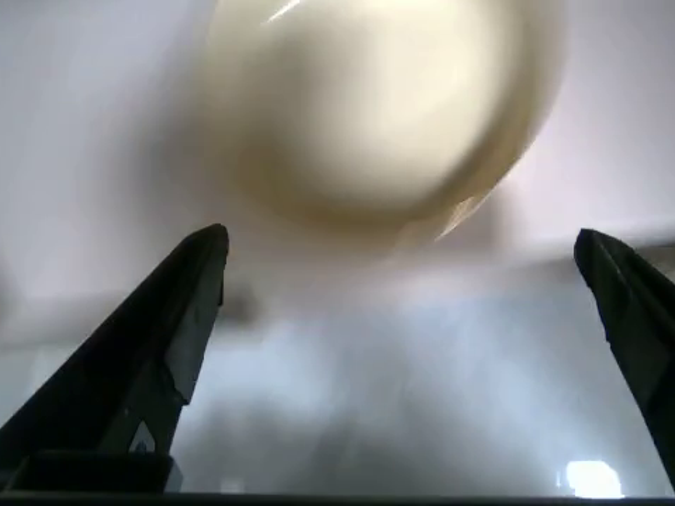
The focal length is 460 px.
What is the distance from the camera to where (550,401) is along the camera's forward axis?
21.65 inches

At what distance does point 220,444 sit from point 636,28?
653mm

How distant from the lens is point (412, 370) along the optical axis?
1.950ft

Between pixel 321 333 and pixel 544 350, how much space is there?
11.39 inches

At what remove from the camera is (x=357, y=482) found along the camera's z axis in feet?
1.96

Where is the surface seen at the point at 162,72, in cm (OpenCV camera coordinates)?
(-9.1, -9.4, 24.6)

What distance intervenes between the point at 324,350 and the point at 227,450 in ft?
0.64

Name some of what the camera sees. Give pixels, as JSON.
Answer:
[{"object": "dish", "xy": [380, 114]}]

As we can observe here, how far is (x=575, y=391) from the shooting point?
21.41 inches

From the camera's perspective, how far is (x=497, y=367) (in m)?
0.57

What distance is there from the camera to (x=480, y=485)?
0.54 metres

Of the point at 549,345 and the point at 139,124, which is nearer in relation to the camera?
the point at 139,124

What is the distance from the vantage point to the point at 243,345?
65.1 centimetres

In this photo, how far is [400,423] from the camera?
59.2cm

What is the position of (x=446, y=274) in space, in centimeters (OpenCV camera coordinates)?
(11.3, 2.2, 47.2)

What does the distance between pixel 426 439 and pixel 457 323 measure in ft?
0.50

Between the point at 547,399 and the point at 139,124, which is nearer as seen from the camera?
the point at 139,124

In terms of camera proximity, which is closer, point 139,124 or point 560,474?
point 139,124
